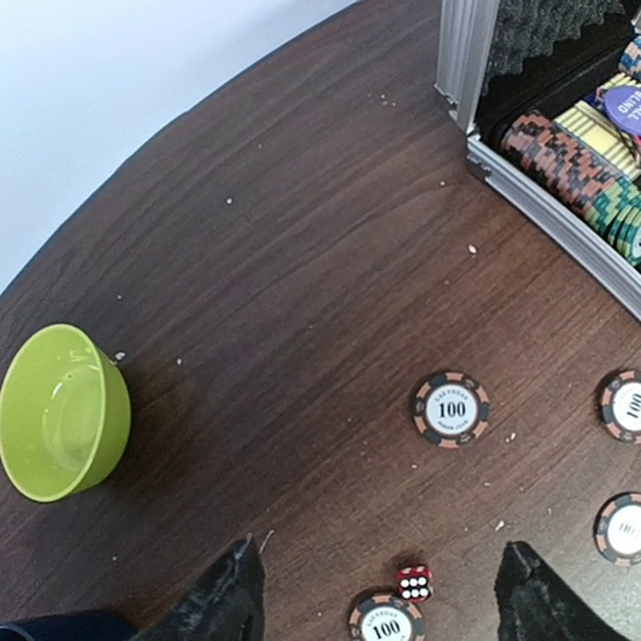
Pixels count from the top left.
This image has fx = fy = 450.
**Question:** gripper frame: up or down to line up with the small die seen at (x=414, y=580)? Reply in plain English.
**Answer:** In the tool frame, pointing straight at the small die seen at (x=414, y=580) requires the gripper to move down.

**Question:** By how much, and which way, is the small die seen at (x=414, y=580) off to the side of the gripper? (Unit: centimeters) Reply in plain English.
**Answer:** The arm's lateral step to align the jaws with the small die seen at (x=414, y=580) is 1.8 centimeters right.

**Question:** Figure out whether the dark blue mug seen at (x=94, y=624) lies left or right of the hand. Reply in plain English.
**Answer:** The lateral correction needed for the dark blue mug seen at (x=94, y=624) is to the left.

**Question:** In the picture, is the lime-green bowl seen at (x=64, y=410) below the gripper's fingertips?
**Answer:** No.

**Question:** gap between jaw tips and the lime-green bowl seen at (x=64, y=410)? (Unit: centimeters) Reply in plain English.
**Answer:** Straight-line range from the fingertips to the lime-green bowl seen at (x=64, y=410): 28.4 centimeters.

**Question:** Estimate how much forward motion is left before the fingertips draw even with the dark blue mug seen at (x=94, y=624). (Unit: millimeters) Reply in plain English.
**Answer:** The approach-axis offset between the TCP and the dark blue mug seen at (x=94, y=624) is 45 millimeters.

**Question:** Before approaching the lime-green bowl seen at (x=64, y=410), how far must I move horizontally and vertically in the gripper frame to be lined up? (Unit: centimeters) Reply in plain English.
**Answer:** The alignment correction needed for the lime-green bowl seen at (x=64, y=410) in the gripper's frame is 22.6 centimeters left and 7.4 centimeters down.

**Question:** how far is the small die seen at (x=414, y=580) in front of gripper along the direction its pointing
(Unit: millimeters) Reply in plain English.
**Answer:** The approach depth from the fingertips to the small die seen at (x=414, y=580) is about 69 millimeters.

